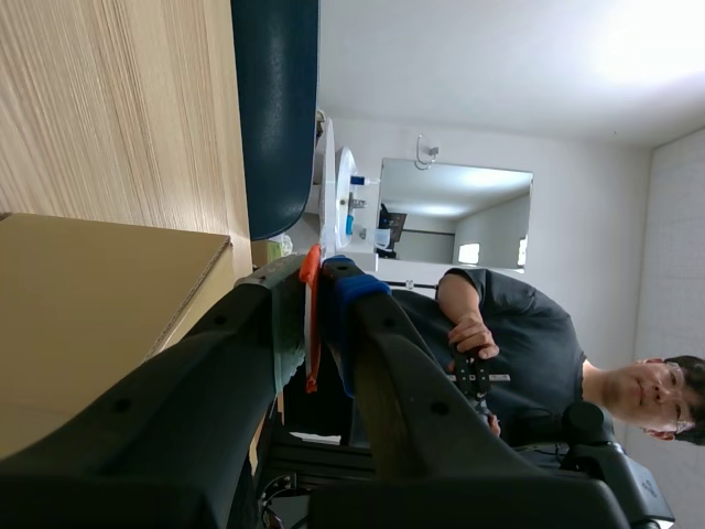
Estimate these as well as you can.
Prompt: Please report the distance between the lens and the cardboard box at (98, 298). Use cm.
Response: Approximately 14.7 centimetres

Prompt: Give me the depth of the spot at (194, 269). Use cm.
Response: Approximately 16.8 centimetres

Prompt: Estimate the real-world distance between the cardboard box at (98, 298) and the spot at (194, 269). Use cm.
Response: Approximately 3.4 centimetres

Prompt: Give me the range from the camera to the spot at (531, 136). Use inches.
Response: Approximately 102.0 inches

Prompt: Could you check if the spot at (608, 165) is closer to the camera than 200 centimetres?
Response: No

